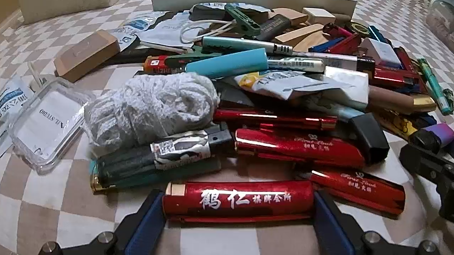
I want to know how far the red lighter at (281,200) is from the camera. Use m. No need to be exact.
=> The camera is 0.10 m from the red lighter at (281,200).
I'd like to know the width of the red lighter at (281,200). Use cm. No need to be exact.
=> I'd put it at 2 cm.
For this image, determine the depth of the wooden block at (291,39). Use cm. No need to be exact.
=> It's 21 cm away.
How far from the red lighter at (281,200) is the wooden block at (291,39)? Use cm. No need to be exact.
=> Just about 18 cm.
